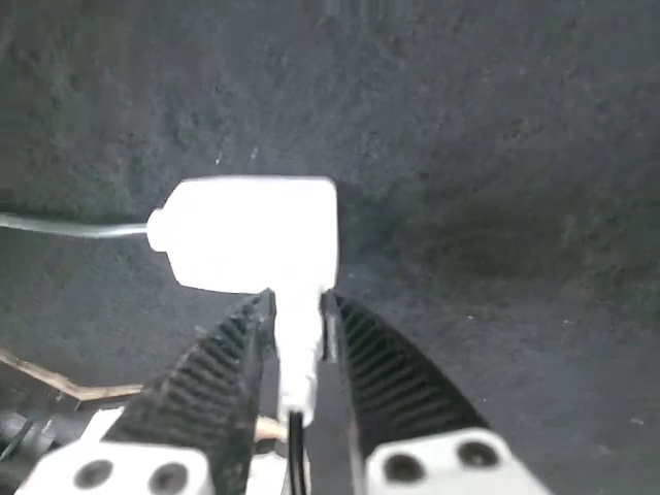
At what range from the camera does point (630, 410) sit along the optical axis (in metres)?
0.17

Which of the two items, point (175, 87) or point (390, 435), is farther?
point (175, 87)

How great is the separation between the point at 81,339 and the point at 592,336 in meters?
0.19

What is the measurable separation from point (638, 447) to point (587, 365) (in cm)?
5.5

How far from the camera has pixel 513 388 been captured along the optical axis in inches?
6.64

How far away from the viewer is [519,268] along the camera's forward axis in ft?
0.45

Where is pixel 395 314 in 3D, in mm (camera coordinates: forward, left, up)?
(155, -24, -24)

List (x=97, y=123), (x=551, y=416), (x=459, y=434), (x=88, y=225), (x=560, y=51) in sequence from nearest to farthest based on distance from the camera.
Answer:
1. (x=459, y=434)
2. (x=560, y=51)
3. (x=97, y=123)
4. (x=88, y=225)
5. (x=551, y=416)

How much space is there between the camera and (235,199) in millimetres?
134

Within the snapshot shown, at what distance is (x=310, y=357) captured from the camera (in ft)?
0.40

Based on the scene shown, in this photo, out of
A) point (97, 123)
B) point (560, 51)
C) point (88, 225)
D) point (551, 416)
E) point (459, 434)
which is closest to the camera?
point (459, 434)

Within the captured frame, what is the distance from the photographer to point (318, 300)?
0.13 meters

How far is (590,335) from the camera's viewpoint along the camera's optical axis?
148mm

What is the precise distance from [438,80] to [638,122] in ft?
0.15

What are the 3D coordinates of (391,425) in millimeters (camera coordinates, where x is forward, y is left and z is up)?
(85, -12, -33)

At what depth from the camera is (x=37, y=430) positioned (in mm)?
242

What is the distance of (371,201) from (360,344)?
0.04 meters

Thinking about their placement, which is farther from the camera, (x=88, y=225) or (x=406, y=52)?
(x=88, y=225)

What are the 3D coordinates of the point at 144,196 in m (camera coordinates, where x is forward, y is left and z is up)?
(0.141, 0.054, 0.013)

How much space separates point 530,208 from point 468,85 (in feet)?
0.13

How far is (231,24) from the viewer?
10.8cm

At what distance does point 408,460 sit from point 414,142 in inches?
2.92

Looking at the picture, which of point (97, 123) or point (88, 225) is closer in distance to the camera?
point (97, 123)
